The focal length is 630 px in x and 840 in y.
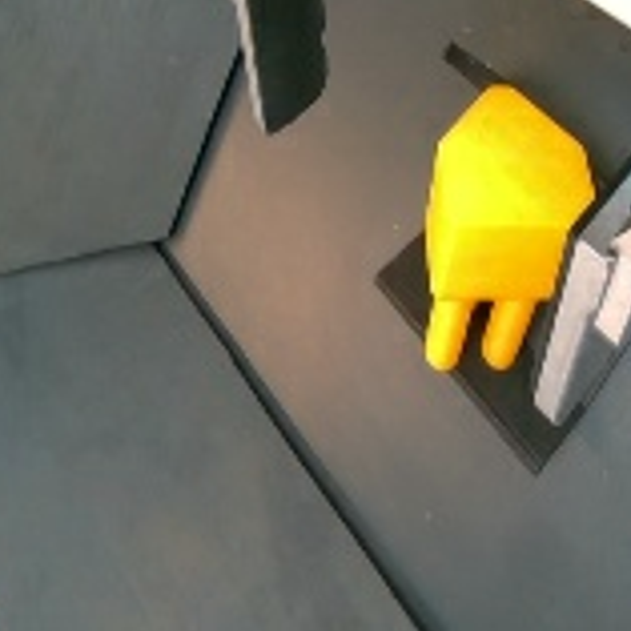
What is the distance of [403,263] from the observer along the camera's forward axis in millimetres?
355

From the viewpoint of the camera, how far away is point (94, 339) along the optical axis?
47.9cm

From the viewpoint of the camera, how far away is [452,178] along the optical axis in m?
0.248

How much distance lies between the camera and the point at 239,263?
18.17 inches

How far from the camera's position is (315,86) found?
0.164m

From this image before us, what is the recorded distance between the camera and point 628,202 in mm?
105

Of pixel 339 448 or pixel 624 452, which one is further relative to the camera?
pixel 339 448

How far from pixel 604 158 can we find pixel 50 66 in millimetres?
361

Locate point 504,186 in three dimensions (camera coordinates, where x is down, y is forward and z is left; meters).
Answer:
(-0.039, 0.246, -0.076)

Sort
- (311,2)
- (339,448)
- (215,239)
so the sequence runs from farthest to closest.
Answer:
(215,239) → (339,448) → (311,2)

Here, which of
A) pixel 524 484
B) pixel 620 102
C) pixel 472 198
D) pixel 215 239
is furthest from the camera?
pixel 215 239

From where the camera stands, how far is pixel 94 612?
0.403m

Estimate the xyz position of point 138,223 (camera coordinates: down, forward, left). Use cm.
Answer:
(-5.2, 49.0, 13.1)

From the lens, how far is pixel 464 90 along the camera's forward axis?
1.162ft

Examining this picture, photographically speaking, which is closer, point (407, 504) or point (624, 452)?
point (624, 452)

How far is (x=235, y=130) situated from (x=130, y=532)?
0.218 meters

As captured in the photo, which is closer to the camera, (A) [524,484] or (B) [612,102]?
(B) [612,102]

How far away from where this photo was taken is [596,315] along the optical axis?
0.374 ft

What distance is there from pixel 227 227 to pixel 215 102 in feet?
0.216

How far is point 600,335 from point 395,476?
0.286 m

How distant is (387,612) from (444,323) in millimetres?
159

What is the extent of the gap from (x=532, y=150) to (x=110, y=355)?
0.331 metres

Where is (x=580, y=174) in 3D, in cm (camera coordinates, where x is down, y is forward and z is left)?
(-4.4, 24.9, -10.9)
